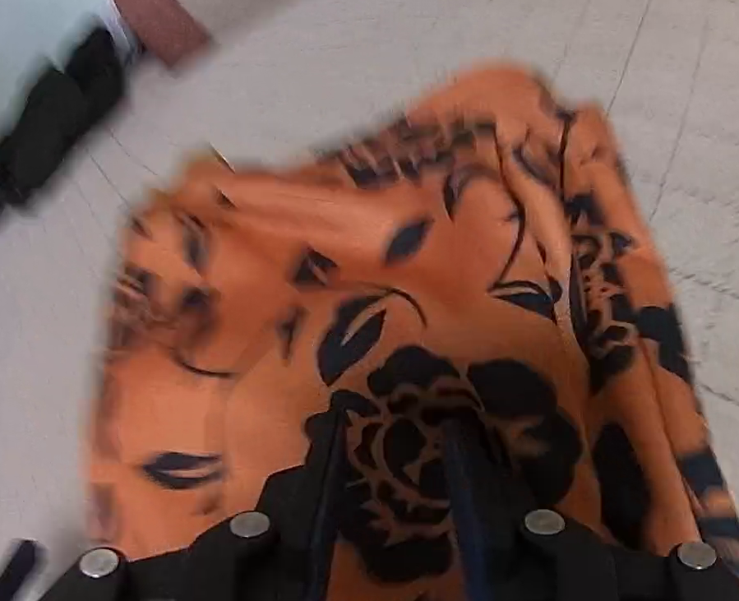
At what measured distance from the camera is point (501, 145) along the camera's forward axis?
0.499ft

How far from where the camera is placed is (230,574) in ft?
0.221

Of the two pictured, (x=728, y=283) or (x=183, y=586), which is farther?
(x=728, y=283)

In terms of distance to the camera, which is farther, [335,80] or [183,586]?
[335,80]

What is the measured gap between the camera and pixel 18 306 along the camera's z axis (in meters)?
0.434

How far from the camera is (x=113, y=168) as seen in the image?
17.34 inches

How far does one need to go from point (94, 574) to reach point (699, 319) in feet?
0.570

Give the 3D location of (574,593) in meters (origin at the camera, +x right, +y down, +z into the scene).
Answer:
(0.029, 0.043, 0.060)

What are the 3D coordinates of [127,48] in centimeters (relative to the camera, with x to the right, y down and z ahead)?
(-30.1, -30.8, 51.7)

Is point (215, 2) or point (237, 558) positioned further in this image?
point (215, 2)

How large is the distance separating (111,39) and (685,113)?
0.591m

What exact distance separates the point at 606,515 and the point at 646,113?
0.166m

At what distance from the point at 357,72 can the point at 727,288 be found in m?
0.251

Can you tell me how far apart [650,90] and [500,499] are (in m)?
0.192

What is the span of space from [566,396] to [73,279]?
0.406m

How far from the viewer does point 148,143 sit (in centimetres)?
42.5

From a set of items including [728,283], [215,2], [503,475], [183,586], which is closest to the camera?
[183,586]

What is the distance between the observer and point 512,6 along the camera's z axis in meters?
0.256

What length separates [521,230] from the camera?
5.41 inches

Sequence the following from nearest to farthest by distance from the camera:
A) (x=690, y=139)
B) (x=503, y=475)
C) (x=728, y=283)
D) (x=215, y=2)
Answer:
(x=503, y=475), (x=728, y=283), (x=690, y=139), (x=215, y=2)

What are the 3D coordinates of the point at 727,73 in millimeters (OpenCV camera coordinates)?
(158, -100, 166)

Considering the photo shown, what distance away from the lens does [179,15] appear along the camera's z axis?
47.0 centimetres

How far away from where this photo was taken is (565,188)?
0.141 m
